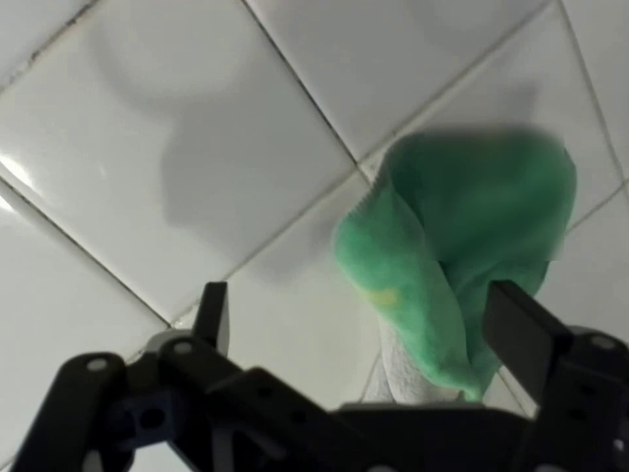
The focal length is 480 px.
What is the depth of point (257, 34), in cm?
18.2
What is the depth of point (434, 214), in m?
0.21
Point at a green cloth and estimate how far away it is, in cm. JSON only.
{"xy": [460, 243], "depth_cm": 22.6}
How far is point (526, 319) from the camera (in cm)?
13.4
